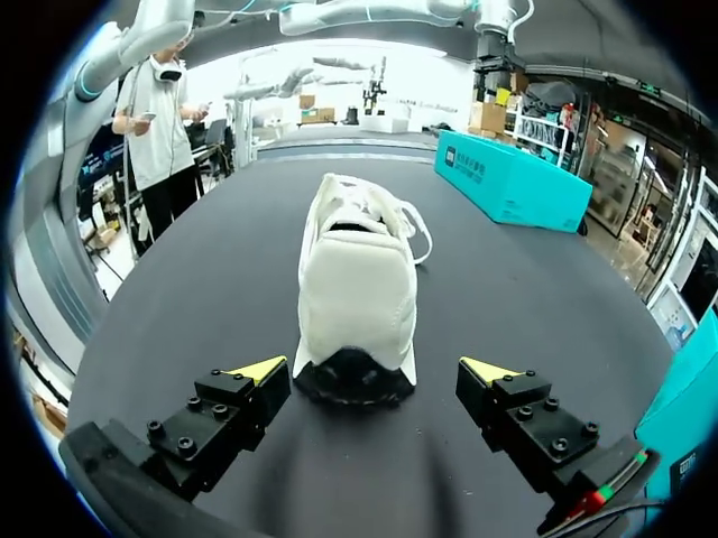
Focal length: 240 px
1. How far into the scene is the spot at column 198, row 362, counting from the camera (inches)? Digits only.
6
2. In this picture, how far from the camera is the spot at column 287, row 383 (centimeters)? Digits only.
11
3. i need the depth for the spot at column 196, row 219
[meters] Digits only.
0.37
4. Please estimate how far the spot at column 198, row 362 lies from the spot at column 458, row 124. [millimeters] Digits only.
4689
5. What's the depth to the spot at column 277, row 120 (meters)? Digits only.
3.23
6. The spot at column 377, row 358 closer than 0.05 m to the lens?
No
